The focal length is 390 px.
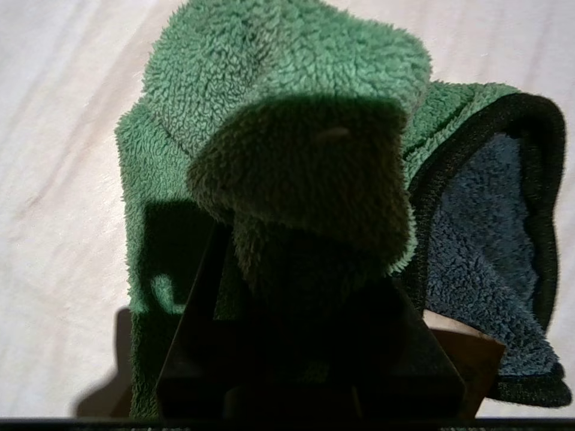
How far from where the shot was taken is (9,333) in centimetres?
17.1

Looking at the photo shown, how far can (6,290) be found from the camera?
0.170m

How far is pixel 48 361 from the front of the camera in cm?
17.4

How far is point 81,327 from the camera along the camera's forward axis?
176 mm

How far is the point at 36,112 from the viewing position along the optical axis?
0.171 m

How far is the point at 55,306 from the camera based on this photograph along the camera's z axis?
174 mm

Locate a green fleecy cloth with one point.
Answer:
(285, 89)
